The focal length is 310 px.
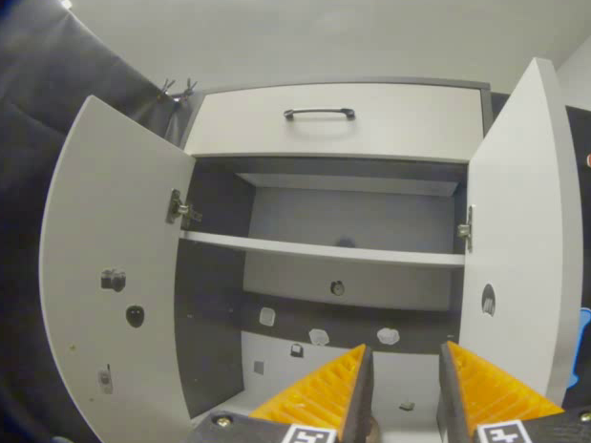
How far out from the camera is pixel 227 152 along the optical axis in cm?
49.0

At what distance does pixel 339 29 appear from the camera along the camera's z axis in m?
1.89

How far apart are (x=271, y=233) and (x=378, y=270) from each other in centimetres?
27.3

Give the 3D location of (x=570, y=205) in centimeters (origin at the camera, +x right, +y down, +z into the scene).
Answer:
(14.2, -0.9, 11.3)

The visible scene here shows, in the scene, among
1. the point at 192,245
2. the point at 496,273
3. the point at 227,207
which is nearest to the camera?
the point at 496,273

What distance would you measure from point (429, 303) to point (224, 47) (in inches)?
104.80

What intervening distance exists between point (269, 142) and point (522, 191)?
374 mm

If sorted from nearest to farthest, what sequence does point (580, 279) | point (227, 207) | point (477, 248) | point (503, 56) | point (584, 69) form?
point (580, 279) → point (477, 248) → point (227, 207) → point (584, 69) → point (503, 56)

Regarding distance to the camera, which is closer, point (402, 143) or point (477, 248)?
point (477, 248)

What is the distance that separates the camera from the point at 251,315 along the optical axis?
29.62 inches

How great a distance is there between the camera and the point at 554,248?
4.73 inches

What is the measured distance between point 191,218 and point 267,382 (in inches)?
19.95

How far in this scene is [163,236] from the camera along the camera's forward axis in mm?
470

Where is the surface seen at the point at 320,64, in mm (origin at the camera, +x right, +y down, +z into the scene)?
(110, -1534, 2369)

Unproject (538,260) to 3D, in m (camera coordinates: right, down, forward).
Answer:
(0.141, 0.028, 0.139)

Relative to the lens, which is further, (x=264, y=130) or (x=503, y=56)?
(x=503, y=56)

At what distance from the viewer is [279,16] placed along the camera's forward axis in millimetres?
1831

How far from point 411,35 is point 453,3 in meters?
0.47

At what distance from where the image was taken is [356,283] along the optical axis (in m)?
0.68

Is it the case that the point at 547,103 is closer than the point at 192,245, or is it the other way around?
the point at 547,103

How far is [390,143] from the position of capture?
39.4 cm

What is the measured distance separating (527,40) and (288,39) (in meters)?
1.87

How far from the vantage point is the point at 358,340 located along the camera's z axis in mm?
651
